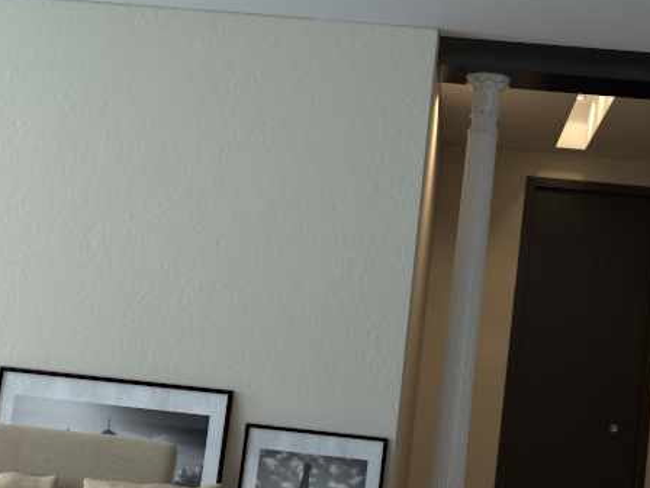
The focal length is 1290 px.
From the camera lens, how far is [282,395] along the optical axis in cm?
626

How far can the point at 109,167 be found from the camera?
648 cm

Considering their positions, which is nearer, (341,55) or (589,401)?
(341,55)

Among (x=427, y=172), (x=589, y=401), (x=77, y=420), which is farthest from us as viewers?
(x=589, y=401)

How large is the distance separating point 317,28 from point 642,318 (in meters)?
3.84

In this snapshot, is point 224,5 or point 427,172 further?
point 427,172

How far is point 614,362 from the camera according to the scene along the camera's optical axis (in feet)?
29.8

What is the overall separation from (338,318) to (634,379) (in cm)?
354

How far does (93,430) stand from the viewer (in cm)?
627

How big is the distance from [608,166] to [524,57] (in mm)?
2739

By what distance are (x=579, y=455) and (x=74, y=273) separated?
166 inches

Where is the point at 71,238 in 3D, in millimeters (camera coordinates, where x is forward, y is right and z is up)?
(6452, -1262, 22)

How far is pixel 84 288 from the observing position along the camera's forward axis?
6.42 m

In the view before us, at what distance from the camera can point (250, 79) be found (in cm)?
646

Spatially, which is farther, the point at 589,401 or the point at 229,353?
the point at 589,401

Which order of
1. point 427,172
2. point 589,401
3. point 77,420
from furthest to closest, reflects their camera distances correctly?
point 589,401 > point 427,172 > point 77,420

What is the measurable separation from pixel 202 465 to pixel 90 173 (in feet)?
5.12

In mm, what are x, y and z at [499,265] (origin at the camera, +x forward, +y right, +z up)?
(9142, 1240, -152)

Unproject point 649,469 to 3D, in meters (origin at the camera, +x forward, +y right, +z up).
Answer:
(8.89, 2.27, -1.58)

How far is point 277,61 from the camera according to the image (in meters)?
6.45

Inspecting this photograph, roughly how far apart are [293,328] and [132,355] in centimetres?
81

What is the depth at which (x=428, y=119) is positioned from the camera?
635cm

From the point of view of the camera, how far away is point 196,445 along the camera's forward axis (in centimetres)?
621
